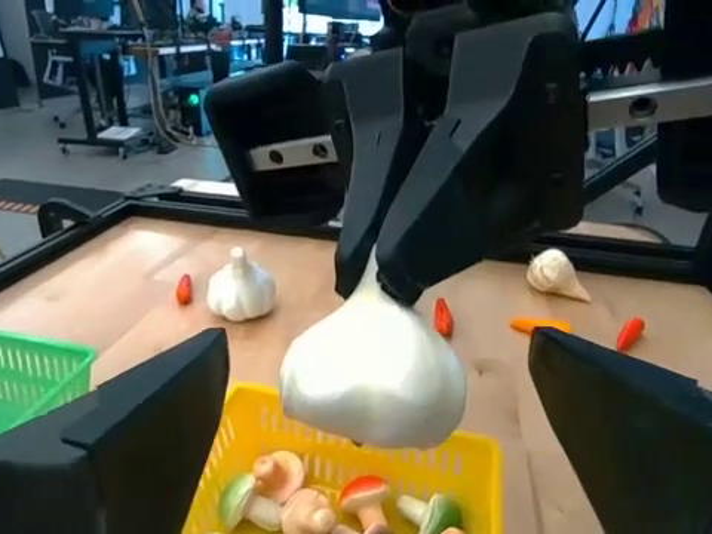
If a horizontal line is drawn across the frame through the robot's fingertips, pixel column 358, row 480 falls below it.
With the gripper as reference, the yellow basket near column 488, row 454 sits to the right.
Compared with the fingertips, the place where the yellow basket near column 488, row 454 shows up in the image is lower.
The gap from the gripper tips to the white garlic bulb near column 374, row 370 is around 2.0 centimetres.
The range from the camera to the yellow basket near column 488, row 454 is 24.2 centimetres.
